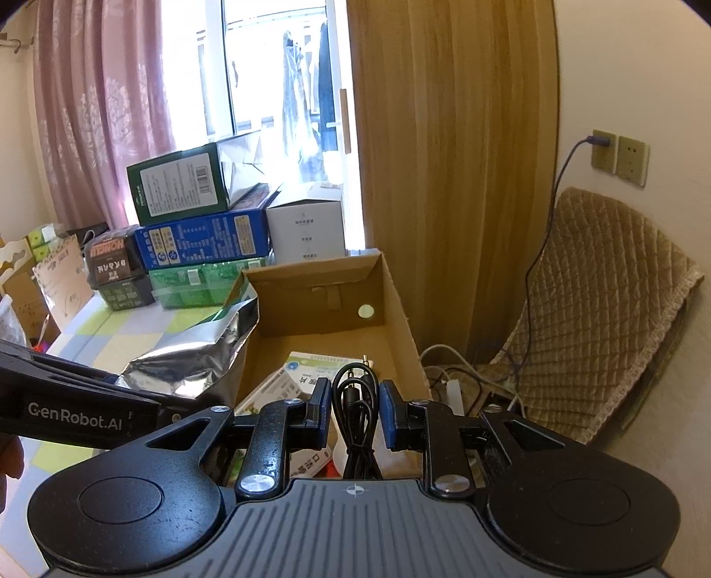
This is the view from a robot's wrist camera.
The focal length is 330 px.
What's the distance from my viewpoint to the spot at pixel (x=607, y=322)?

488 millimeters

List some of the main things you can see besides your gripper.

Boxes, black cable, curtain, chair, wall outlets, window

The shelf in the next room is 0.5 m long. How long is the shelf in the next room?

The shelf in the next room is 0.5 m long.

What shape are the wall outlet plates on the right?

Roughly square

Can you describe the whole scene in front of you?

Your gripper is holding a coiled black cable in front of an open cardboard box with various packages inside. To the left is a table with stacked boxes by a bright window and a pink curtain. On the right, a chair with a quilted cover stands near a wall outlet with a cable plugged in.

